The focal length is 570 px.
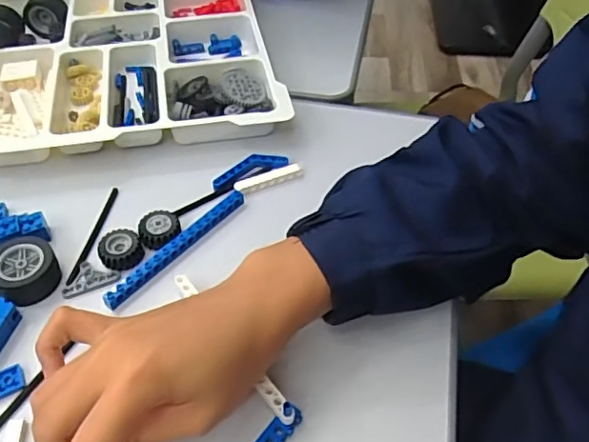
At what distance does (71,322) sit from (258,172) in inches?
7.78

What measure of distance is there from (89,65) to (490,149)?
1.189ft

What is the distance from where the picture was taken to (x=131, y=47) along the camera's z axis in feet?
1.699

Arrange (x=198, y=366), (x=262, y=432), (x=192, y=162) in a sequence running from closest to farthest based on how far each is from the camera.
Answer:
1. (x=198, y=366)
2. (x=262, y=432)
3. (x=192, y=162)

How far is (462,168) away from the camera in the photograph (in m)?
0.347

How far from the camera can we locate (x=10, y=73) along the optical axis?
20.40 inches

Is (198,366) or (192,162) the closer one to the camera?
(198,366)

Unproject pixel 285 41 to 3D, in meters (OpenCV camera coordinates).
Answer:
(-0.013, -0.207, 0.654)

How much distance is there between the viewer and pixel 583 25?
14.14 inches

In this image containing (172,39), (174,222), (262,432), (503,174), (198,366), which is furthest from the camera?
(172,39)

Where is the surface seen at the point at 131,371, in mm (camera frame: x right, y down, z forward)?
(-74, 67, 251)

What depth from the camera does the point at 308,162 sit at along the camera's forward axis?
458 mm

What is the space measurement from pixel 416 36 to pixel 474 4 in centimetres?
18.4

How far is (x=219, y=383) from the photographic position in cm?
27.1

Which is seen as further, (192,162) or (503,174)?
(192,162)

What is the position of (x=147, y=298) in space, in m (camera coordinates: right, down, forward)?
(-0.098, 0.051, 0.370)

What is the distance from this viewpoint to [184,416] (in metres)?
0.267

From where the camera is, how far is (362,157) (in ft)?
1.578

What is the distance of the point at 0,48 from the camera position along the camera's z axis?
19.75 inches

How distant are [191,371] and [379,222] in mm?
132

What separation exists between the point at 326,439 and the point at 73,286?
18.9 cm

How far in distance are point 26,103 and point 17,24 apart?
10.7cm

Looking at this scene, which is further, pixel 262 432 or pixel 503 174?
pixel 503 174
